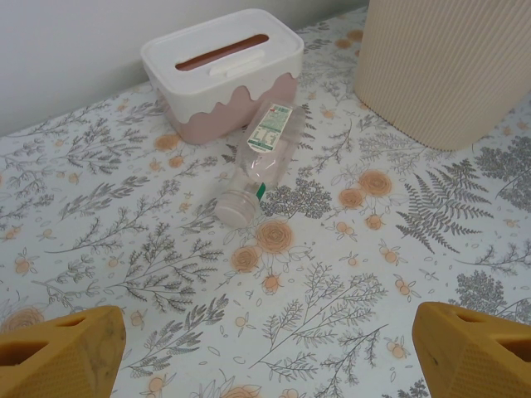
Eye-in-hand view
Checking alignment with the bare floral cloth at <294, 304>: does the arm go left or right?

right

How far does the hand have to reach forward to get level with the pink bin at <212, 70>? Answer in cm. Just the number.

34.4

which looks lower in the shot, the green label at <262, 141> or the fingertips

the fingertips

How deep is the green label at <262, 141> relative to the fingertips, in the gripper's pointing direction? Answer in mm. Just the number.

286

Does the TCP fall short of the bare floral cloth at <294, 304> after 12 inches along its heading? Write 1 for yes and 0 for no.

0

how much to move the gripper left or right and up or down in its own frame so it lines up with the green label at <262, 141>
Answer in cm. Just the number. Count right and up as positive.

(-0.4, -2.6)

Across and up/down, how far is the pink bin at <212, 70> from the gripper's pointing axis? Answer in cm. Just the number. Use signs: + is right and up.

(-6.4, 4.4)

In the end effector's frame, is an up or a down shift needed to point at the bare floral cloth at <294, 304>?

down

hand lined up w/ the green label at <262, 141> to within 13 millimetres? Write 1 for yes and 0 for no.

0

